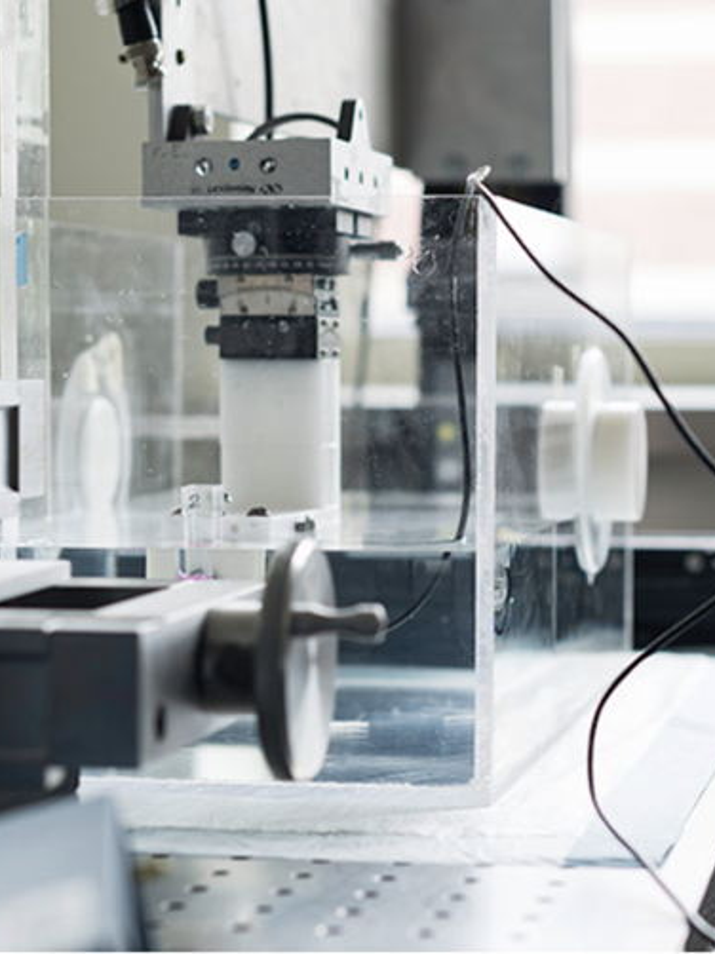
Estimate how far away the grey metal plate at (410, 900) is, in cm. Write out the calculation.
Endpoints: (141, 900), (672, 911)
True span ≈ 21.8 cm
Span in pixels = √((672 − 141)² + (911 − 900)²) = 531 px
Focal length ≈ 1800 px
Depth = focal length × true span ÷ span in pixels = 1800 × 21.8 ÷ 531 = 73.9 cm
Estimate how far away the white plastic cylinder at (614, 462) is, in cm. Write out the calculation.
Endpoints: (622, 401), (614, 523)
True span ≈ 8.7 cm
Span in pixels = √((622 − 614)² + (523 − 401)²) = 122 px
Depth = focal length × true span ÷ span in pixels = 1800 × 8.7 ÷ 122 = 128.4 cm
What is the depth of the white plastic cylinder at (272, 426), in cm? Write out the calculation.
Endpoints: (279, 359), (279, 513)
True span ≈ 8.1 cm
Span in pixels = 513 − 359 = 154 px
Depth = focal length × true span ÷ span in pixels = 1800 × 8.1 ÷ 154 = 94.7 cm
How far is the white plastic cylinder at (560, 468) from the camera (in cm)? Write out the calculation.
Endpoints: (555, 400), (558, 522)
True span ≈ 8.0 cm
Span in pixels = √((558 − 555)² + (522 − 400)²) = 122 px
Depth = focal length × true span ÷ span in pixels = 1800 × 8.0 ÷ 122 = 118.0 cm
